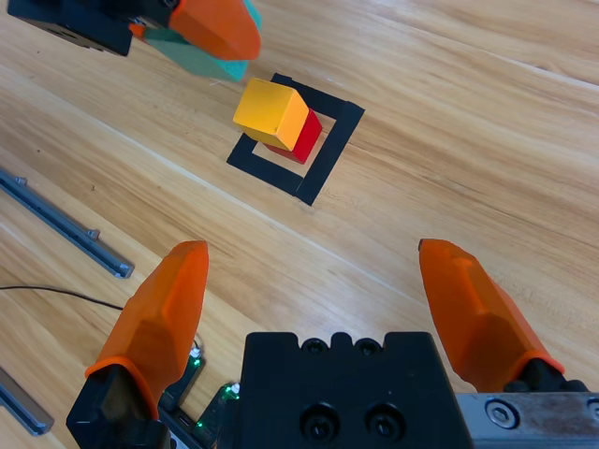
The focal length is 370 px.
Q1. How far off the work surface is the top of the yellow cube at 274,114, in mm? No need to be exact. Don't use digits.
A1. eighty-one millimetres

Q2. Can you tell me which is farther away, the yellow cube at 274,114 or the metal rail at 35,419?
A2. the metal rail

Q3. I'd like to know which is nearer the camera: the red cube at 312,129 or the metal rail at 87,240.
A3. the red cube

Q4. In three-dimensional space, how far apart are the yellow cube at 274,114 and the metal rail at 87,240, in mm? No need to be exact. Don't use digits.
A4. two hundred fifty-eight millimetres

